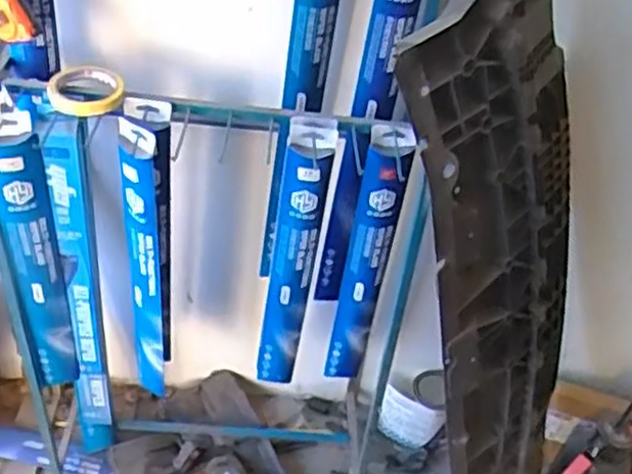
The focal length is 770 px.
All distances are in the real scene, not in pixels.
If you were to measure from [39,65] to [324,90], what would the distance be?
40.2cm

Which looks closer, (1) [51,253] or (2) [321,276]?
(1) [51,253]

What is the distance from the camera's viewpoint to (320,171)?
1030mm

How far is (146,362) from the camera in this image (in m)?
1.281

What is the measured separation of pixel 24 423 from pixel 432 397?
0.858 meters

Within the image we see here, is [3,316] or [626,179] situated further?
[3,316]

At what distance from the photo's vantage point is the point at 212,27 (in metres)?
1.129

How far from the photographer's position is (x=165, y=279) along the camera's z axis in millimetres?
1208

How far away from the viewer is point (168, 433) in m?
1.565

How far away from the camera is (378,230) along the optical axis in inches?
45.57

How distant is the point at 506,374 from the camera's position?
130.4 cm

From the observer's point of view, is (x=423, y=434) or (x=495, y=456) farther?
(x=423, y=434)

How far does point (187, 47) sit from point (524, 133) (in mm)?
510

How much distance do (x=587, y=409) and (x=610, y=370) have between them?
0.300 ft

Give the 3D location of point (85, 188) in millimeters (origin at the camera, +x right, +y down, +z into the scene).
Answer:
(-314, -66, 1046)

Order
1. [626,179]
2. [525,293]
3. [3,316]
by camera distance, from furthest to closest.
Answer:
[3,316]
[626,179]
[525,293]

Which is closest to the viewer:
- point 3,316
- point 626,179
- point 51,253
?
point 51,253

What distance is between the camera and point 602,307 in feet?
5.019

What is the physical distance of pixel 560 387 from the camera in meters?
1.583

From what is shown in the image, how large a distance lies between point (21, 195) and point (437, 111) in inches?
21.70

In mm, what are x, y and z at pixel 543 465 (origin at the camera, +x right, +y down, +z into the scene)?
(472, 475, 1609)

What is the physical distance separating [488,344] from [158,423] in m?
0.723

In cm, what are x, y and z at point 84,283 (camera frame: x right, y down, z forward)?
(-35.5, 7.1, 117.5)
